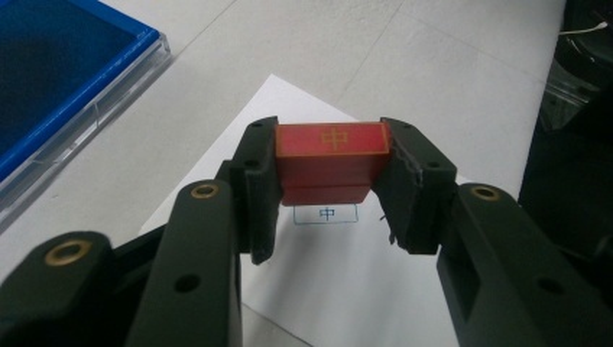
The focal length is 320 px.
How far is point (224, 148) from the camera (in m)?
0.155
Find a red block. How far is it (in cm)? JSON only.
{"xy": [333, 155], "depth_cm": 8.3}
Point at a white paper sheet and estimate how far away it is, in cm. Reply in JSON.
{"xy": [350, 292], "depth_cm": 13.4}
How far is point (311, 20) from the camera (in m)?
0.200
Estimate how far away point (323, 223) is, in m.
0.145
